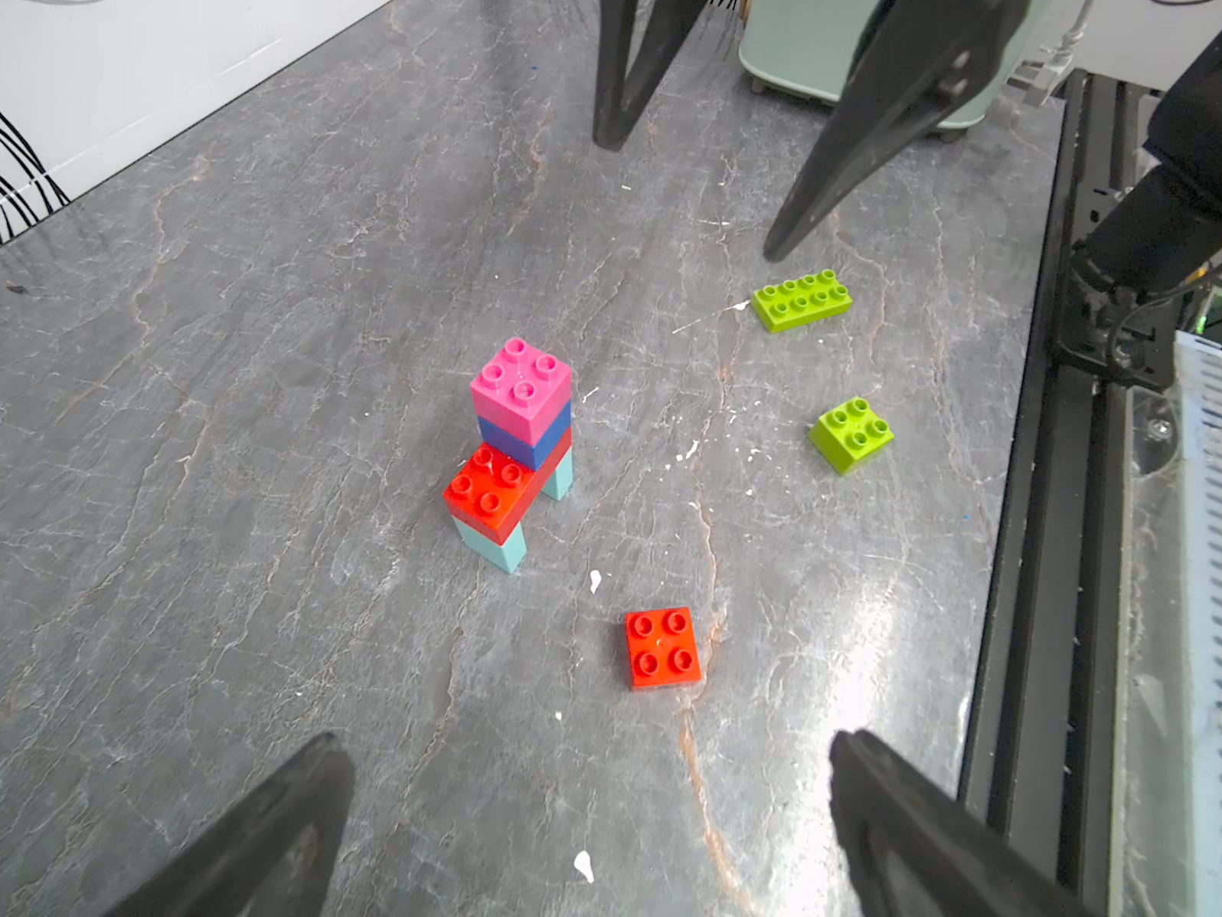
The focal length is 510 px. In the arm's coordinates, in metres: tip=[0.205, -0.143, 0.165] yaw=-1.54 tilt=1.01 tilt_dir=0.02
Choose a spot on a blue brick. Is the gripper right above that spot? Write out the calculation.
Blue brick: pixel (530, 455)
Where the gripper would land: (584, 776)
Error right in the image ≈ -0.024 m
Error up in the image ≈ 0.116 m
Image right, in the arm's axes = (cos(yaw), sin(yaw)) = (cos(-1.54), sin(-1.54)) = (0.031, -1.000)
Image up, in the arm's axes = (-sin(yaw), cos(yaw)) = (1.000, 0.031)
Move = error right · image right + error up · image up = -0.024 · (0.031, -1.000) + 0.116 · (1.000, 0.031) = (0.115, 0.028) m
Target = tip + move = (0.205, -0.143) + (0.115, 0.028) = (0.320, -0.115) m
Length of the move = √(0.115² + 0.028²) = 0.118 m
Lined up (within 0.02 m)? 0.118 ≥ 0.02, so no
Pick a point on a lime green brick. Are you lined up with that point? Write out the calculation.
Lime green brick: pixel (795, 302)
Where the gripper would land: (584, 776)
Error right in the image ≈ 0.148 m
Error up in the image ≈ 0.268 m
Image right, in the arm's axes = (cos(yaw), sin(yaw)) = (cos(-1.54), sin(-1.54)) = (0.031, -1.000)
Image up, in the arm's axes = (-sin(yaw), cos(yaw)) = (1.000, 0.031)
Move = error right · image right + error up · image up = 0.148 · (0.031, -1.000) + 0.268 · (1.000, 0.031) = (0.273, -0.140) m
Target = tip + move = (0.205, -0.143) + (0.273, -0.140) = (0.478, -0.283) m
Length of the move = √(0.273² + (-0.140)²) = 0.307 m
Lined up (within 0.02 m)? 0.307 ≥ 0.02, so no
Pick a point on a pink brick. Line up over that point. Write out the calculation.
Pink brick: pixel (525, 382)
Where the gripper would land: (584, 776)
Error right in the image ≈ -0.025 m
Error up in the image ≈ 0.130 m
Image right, in the arm's axes = (cos(yaw), sin(yaw)) = (cos(-1.54), sin(-1.54)) = (0.031, -1.000)
Image up, in the arm's axes = (-sin(yaw), cos(yaw)) = (1.000, 0.031)
Move = error right · image right + error up · image up = -0.025 · (0.031, -1.000) + 0.130 · (1.000, 0.031) = (0.129, 0.029) m
Target = tip + move = (0.205, -0.143) + (0.129, 0.029) = (0.334, -0.114) m
Length of the move = √(0.129² + 0.029²) = 0.132 m
Lined up already (within 0.02 m)? 0.132 ≥ 0.02, so no
